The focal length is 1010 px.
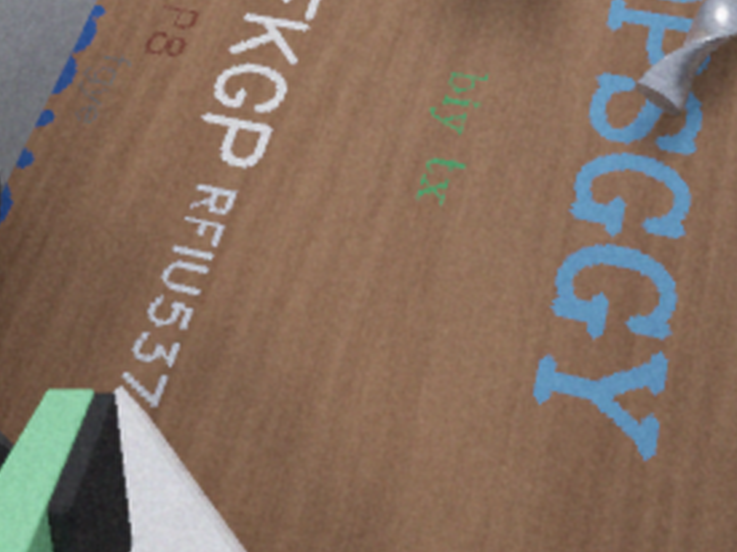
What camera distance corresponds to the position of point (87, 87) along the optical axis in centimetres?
23.7

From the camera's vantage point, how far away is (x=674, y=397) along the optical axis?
197 millimetres

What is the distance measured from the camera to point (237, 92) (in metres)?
0.233

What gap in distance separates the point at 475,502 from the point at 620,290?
5.2cm

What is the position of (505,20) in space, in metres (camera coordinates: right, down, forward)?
(0.032, -0.061, 0.236)

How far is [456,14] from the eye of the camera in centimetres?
23.8

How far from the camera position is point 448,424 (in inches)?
7.77

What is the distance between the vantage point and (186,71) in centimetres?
23.7

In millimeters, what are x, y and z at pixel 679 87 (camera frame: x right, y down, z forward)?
(67, -41, 217)

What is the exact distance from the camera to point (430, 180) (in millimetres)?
220

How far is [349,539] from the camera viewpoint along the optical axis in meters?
0.190

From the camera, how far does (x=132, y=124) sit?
23.1 centimetres

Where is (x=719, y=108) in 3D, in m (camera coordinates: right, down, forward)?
(0.078, -0.037, 0.222)
